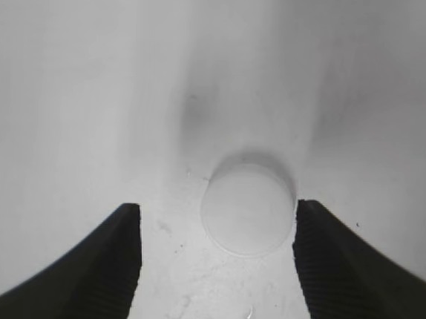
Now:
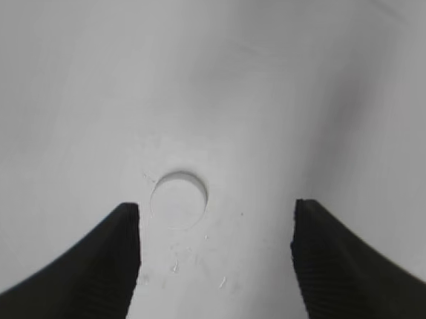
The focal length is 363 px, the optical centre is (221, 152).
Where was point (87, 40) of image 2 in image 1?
out of view
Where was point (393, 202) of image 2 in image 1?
out of view
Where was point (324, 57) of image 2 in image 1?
out of view
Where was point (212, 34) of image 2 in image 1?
out of view
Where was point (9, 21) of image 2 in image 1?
out of view
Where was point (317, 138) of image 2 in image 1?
out of view
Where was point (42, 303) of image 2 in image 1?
on the gripper
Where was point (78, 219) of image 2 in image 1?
hidden
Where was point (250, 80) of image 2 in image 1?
out of view
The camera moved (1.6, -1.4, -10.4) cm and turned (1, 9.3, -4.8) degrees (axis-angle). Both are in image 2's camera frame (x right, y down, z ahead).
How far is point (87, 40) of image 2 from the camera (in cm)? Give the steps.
In image 1: out of view, so can't triangulate
Estimated depth ≈ 23.6 cm
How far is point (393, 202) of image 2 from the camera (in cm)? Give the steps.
In image 1: out of view, so can't triangulate
Estimated depth ≈ 26.0 cm
